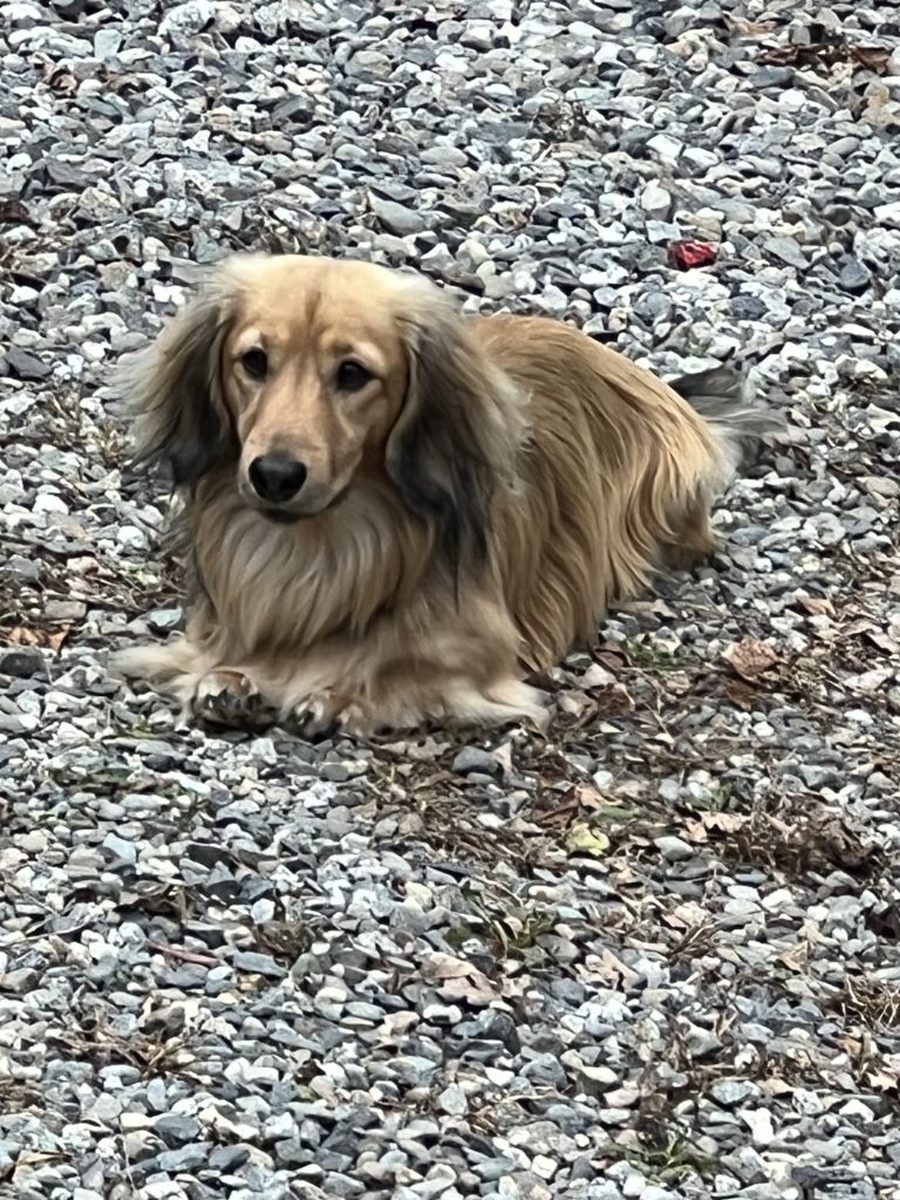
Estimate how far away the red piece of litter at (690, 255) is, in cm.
758.2
